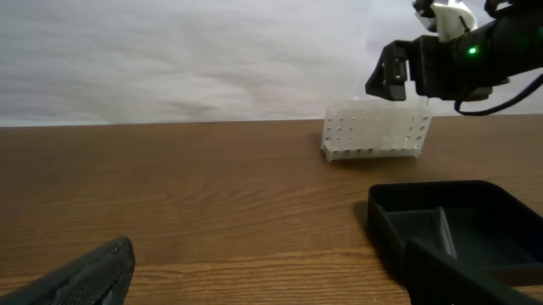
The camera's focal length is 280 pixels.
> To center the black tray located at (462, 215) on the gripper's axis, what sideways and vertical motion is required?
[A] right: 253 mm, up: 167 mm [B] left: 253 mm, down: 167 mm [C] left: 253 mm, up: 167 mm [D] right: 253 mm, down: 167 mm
D
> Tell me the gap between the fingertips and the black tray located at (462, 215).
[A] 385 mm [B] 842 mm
A
